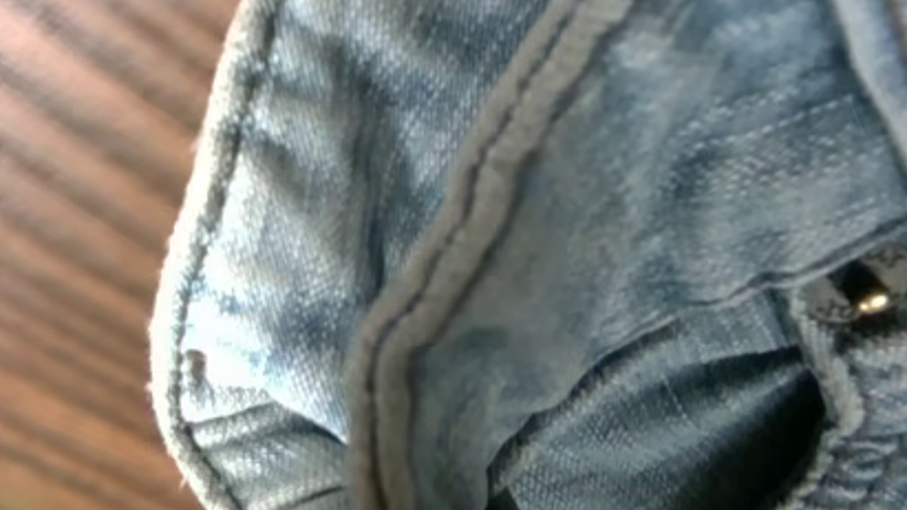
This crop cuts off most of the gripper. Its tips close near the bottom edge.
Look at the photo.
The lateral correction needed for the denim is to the right.
